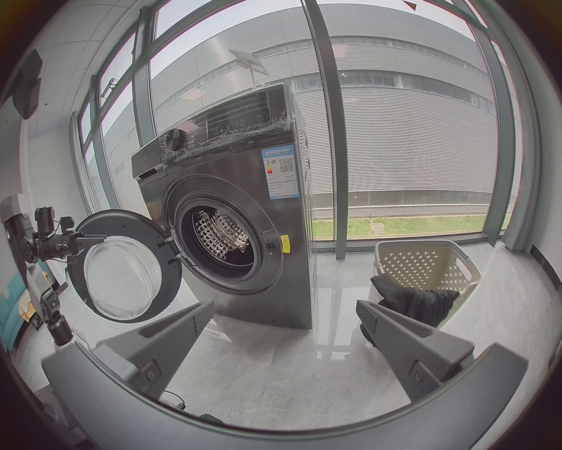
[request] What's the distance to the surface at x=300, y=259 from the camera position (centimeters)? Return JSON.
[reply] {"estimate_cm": 40.5}
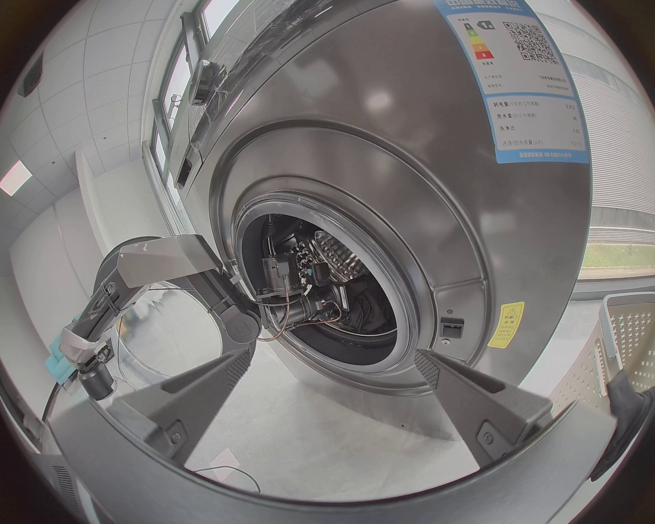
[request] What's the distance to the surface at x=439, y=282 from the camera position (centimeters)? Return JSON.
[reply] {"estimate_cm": 12.9}
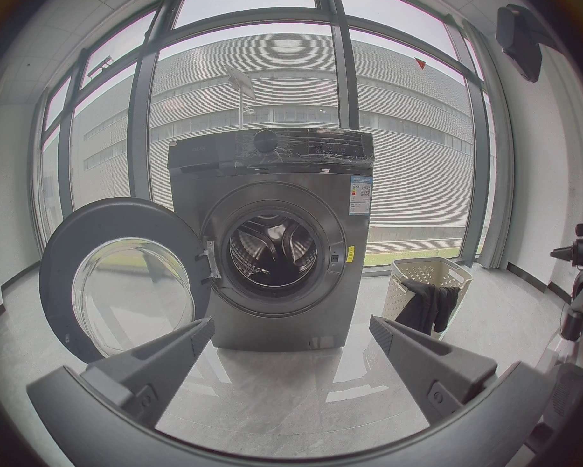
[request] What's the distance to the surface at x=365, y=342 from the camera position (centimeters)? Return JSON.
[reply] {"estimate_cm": 65.8}
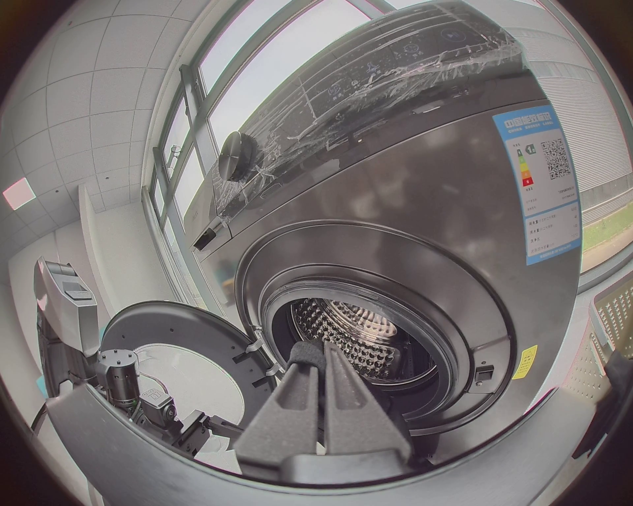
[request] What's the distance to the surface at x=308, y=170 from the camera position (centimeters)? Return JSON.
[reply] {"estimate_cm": 14.1}
